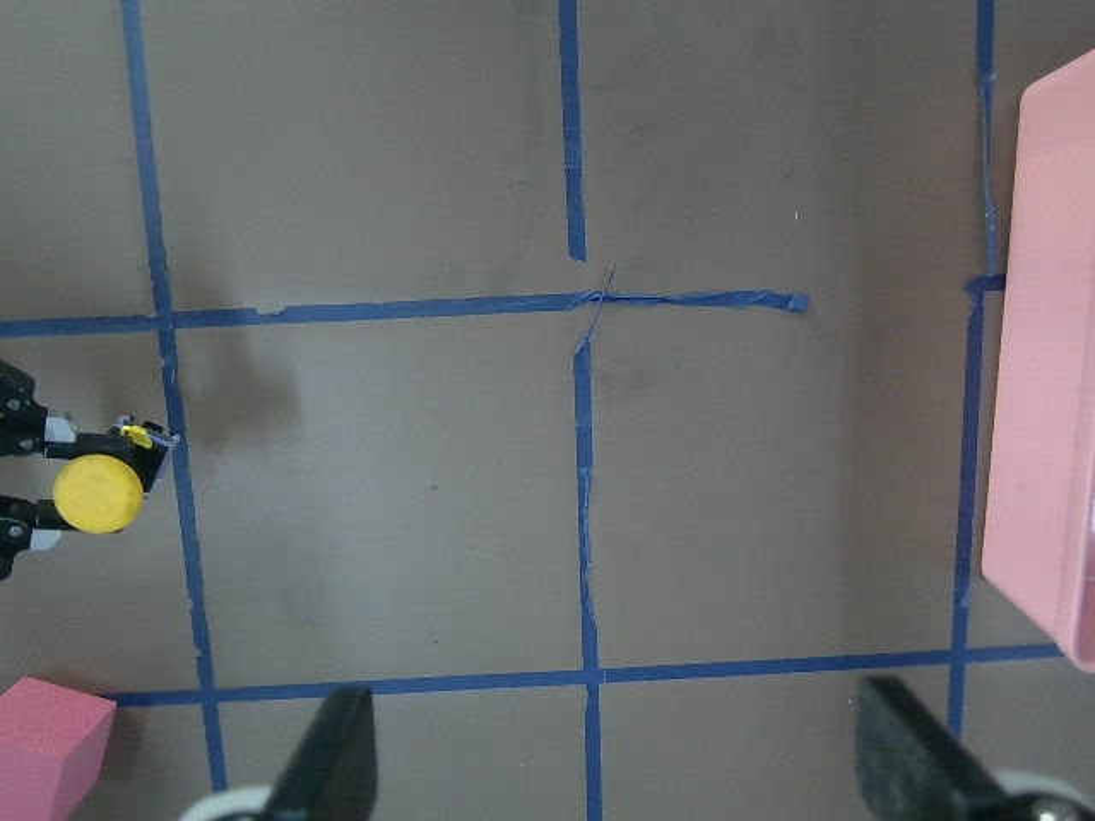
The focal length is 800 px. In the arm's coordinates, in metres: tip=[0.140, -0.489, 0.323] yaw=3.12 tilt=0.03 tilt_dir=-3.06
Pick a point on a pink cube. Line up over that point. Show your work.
Pink cube: at (55, 727)
Where the gripper would land: (560, 454)
Gap right in the image ≈ -0.302 m
Gap up in the image ≈ -0.151 m
Image right, in the arm's axes = (cos(yaw), sin(yaw)) = (cos(3.12), sin(3.12)) = (-1.000, 0.022)
Image up, in the arm's axes = (-sin(yaw), cos(yaw)) = (-0.022, -1.000)
Move = gap right · image right + gap up · image up = -0.302 · (-1.000, 0.022) + (-0.151) · (-0.022, -1.000) = (0.305, 0.144) m
Goal = tip + move = (0.140, -0.489) + (0.305, 0.144) = (0.445, -0.345) m
Distance to move = √(0.305² + 0.144²) = 0.337 m
Already lined up (within 0.02 m)? 0.337 ≥ 0.02, so no
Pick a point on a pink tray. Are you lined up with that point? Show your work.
Pink tray: at (1039, 520)
Where the gripper would land: (560, 454)
Gap right in the image ≈ 0.259 m
Gap up in the image ≈ -0.033 m
Image right, in the arm's axes = (cos(yaw), sin(yaw)) = (cos(3.12), sin(3.12)) = (-1.000, 0.022)
Image up, in the arm's axes = (-sin(yaw), cos(yaw)) = (-0.022, -1.000)
Move = gap right · image right + gap up · image up = 0.259 · (-1.000, 0.022) + (-0.033) · (-0.022, -1.000) = (-0.258, 0.039) m
Goal = tip + move = (0.140, -0.489) + (-0.258, 0.039) = (-0.118, -0.450) m
Distance to move = √((-0.258)² + 0.039²) = 0.261 m
Lined up (within 0.02 m)? 0.261 ≥ 0.02, so no
